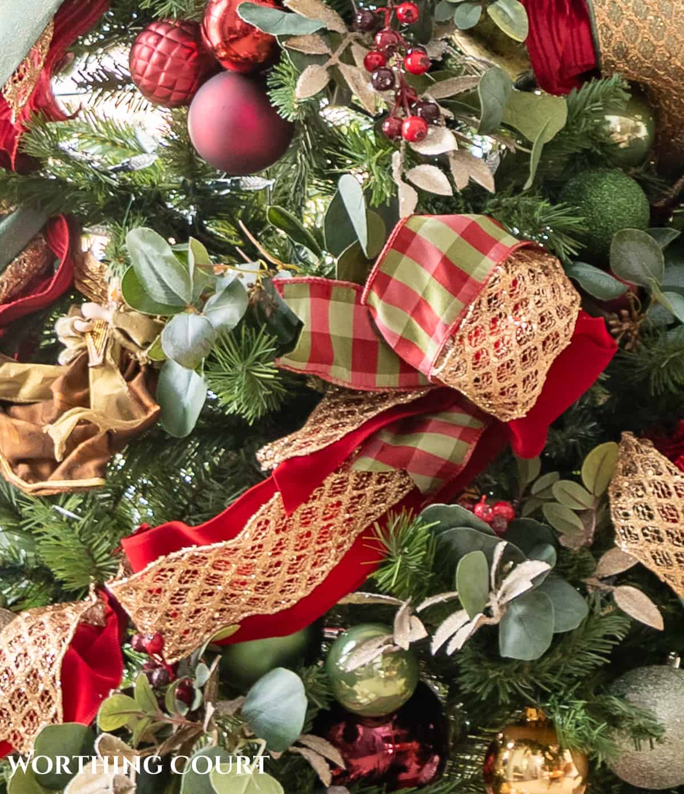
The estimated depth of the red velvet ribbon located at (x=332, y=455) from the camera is 91 cm.
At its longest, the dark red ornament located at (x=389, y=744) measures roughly 9 cm.
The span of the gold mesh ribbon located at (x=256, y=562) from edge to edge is 6 cm.
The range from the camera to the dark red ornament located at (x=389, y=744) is 96 cm.
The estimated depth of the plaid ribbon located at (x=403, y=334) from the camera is 87 cm.
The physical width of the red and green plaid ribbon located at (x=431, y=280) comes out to 6 cm.
